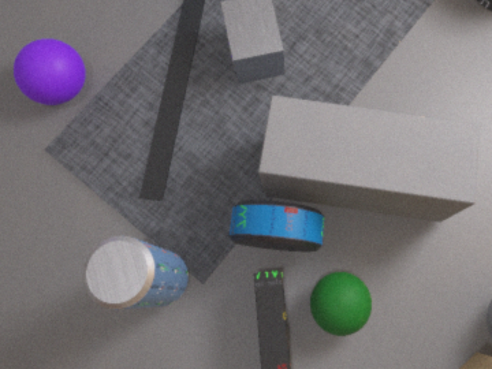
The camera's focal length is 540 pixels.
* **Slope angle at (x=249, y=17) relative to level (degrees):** 0
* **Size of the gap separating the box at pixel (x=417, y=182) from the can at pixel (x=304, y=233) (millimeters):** 15
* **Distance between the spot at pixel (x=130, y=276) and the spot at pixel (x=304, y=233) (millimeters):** 145
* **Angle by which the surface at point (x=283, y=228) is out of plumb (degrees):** 79
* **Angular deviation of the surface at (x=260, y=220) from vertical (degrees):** 72
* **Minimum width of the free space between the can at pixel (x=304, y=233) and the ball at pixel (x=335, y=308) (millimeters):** 24
